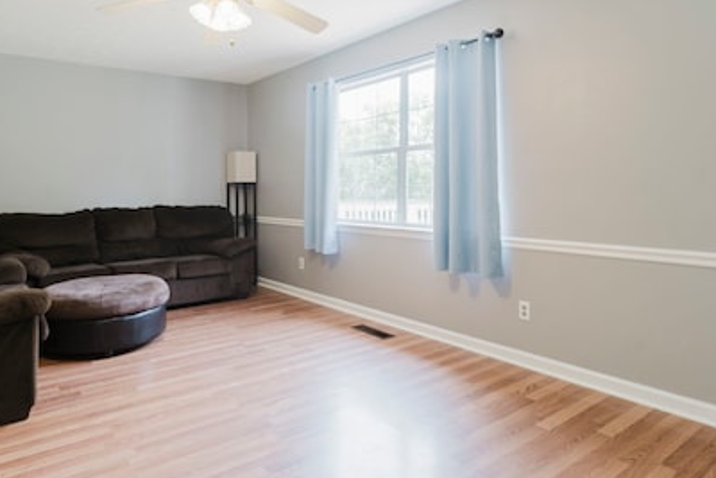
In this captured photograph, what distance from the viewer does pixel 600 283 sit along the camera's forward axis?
2844 mm

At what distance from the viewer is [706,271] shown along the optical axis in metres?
2.49

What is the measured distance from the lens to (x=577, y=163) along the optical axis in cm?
285

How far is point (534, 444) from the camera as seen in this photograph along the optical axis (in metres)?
2.28

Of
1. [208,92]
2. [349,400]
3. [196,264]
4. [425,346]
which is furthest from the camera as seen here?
[208,92]

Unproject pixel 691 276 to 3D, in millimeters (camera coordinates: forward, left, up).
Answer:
(2534, -1584, -161)

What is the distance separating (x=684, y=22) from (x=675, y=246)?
1089mm

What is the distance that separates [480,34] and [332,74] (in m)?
1.68

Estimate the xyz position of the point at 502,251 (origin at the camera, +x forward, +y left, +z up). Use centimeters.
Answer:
(322, -90, -6)

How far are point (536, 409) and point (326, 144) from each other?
2.74 metres

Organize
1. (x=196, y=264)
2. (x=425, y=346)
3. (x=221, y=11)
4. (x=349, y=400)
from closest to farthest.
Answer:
(x=221, y=11) < (x=349, y=400) < (x=425, y=346) < (x=196, y=264)

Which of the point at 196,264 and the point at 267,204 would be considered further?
the point at 267,204

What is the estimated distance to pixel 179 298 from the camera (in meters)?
4.34

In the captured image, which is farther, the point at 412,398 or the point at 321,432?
the point at 412,398

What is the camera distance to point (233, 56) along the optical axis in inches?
172

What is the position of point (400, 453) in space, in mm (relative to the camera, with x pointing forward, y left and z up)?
(2150, -158, -894)

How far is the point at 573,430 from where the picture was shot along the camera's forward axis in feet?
7.96

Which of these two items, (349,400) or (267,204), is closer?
(349,400)

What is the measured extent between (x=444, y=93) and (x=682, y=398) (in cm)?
216

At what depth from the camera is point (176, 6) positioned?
309cm

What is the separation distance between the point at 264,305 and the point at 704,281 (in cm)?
333

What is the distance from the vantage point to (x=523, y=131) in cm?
306

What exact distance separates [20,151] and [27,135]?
170 mm
